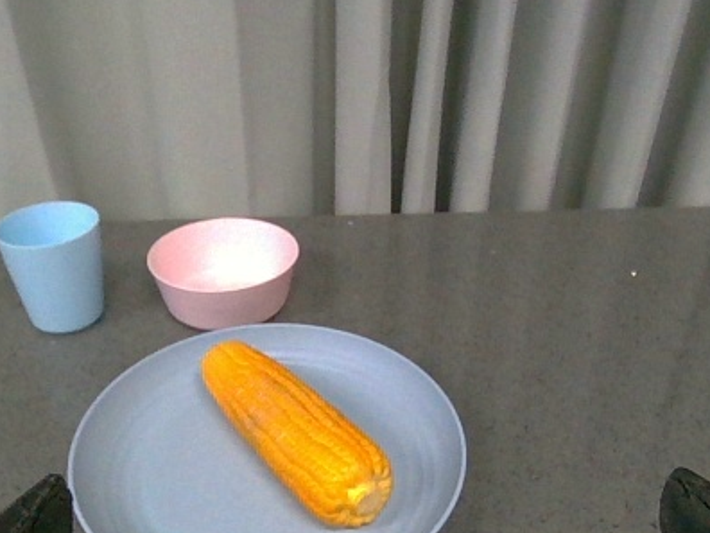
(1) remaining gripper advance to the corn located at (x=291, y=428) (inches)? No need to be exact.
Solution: Something like 9 inches.
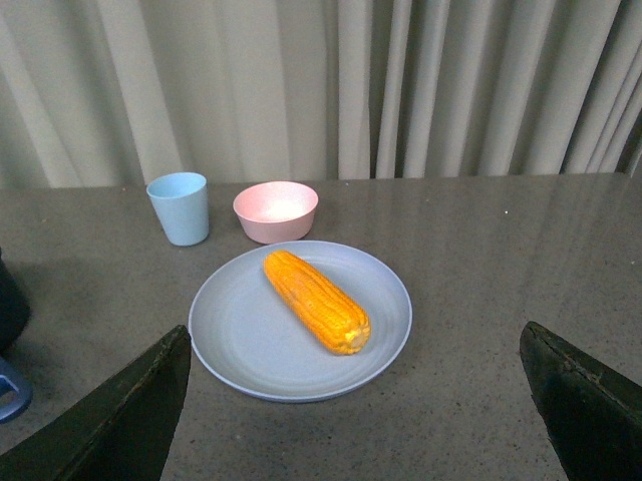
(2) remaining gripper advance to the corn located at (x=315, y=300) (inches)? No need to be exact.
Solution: Something like 9 inches.
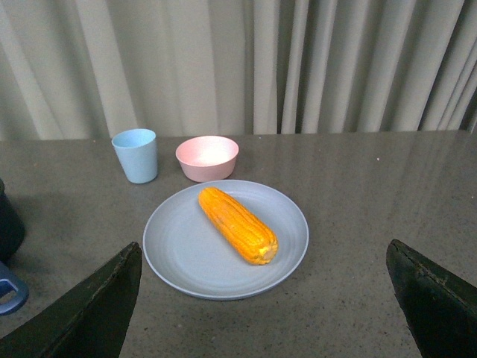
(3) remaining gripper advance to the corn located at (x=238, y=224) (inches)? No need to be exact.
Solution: Something like 9 inches.
